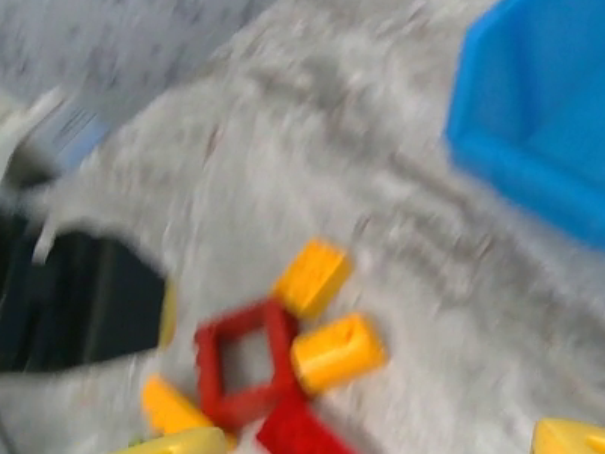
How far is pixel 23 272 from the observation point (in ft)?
0.74

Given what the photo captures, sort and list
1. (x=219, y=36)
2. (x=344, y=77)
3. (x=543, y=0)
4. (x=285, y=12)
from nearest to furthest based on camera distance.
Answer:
(x=543, y=0)
(x=344, y=77)
(x=285, y=12)
(x=219, y=36)

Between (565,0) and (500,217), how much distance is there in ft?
0.47

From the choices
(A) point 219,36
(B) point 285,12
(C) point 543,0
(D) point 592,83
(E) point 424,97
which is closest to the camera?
(C) point 543,0

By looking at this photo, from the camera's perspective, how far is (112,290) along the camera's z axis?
25.1 centimetres

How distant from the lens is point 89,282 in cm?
24.8

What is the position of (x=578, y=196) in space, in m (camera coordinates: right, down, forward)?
(0.148, -0.016, 0.301)

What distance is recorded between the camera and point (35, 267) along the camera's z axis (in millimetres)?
232

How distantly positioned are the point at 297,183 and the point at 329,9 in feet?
0.76

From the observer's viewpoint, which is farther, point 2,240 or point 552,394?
point 552,394

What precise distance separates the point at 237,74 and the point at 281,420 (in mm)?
368

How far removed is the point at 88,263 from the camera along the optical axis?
0.25 meters

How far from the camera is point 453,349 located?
1.112 ft

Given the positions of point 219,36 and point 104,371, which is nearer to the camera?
point 104,371

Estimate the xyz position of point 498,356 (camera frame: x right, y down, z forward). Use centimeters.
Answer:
(11.2, 7.4, 32.6)

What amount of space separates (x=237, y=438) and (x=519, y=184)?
0.741ft

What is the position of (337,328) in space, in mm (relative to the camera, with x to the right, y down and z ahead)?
(21, 58, 341)

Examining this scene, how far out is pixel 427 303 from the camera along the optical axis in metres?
0.36

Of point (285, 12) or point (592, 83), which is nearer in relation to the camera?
point (592, 83)

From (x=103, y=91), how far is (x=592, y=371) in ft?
1.78

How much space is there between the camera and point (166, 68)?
672 mm

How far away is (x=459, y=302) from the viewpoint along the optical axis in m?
0.35

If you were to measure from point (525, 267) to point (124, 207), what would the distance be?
1.132 feet
